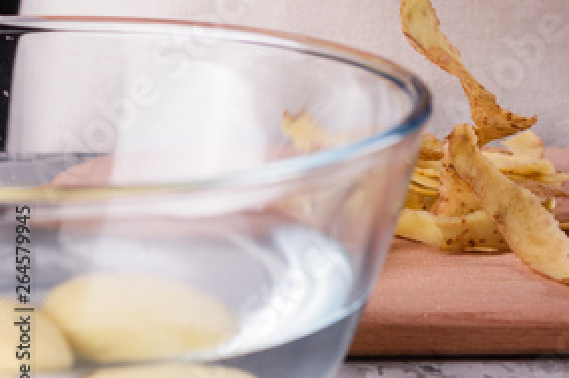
**Camera distance of the peeled potato located at column 136, row 317 (centimeters)? Tell me briefly.**
Around 63.2 centimetres.

